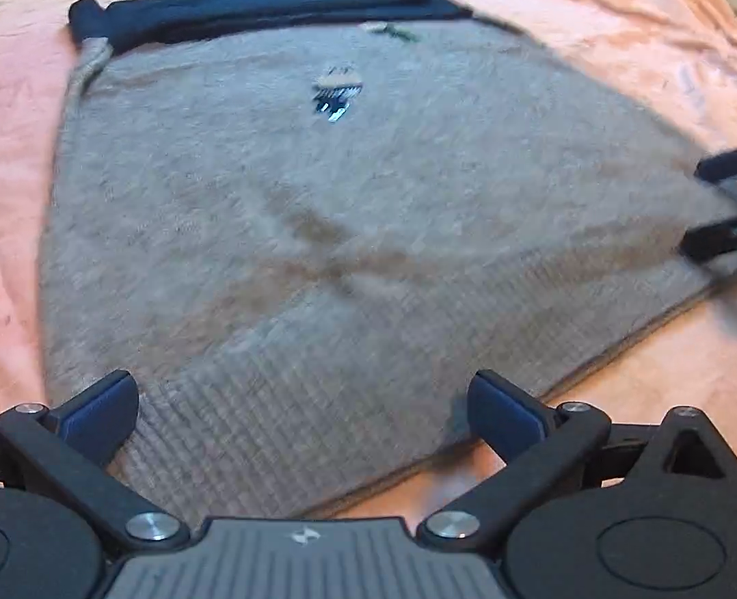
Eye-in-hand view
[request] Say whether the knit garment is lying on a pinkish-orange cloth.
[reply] Yes, it is.
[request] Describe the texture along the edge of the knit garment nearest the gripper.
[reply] Ribbed knit with parallel ridges
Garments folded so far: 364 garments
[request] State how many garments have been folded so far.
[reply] So far, 364 garments have been folded.
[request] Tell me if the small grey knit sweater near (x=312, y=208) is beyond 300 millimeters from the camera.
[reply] nope
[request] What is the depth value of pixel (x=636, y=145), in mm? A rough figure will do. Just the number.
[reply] 304
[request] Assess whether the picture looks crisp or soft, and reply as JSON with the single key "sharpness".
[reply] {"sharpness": "soft"}
